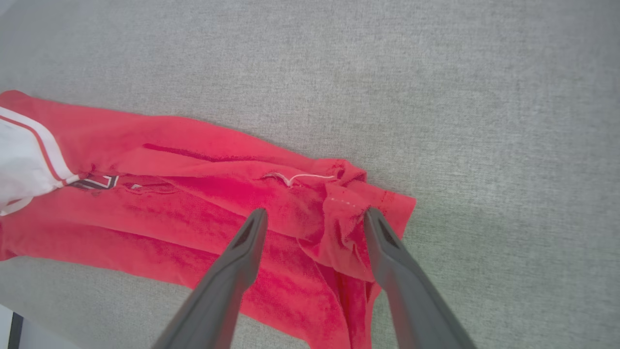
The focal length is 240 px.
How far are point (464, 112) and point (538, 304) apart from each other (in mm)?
116

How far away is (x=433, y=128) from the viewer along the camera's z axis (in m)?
0.151

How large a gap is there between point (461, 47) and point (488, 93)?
0.038 m

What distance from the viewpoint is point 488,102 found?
147 millimetres

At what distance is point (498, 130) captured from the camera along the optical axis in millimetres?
142

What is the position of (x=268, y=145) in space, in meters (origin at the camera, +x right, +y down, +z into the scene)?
(-0.028, -0.020, 0.161)

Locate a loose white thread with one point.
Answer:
[288, 183]

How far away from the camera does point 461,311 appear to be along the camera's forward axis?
0.134m

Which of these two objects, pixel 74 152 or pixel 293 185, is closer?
pixel 293 185

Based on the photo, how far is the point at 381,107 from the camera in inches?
6.36

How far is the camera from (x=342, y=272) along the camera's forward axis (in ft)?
0.431

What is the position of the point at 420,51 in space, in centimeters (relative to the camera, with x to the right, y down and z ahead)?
(7.7, -8.6, 16.3)

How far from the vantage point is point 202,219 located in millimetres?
167

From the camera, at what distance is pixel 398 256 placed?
79 millimetres

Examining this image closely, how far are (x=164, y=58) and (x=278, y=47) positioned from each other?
0.121m

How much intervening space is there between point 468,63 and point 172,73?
242 mm

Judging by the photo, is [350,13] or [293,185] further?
[350,13]

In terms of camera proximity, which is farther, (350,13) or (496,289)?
(350,13)
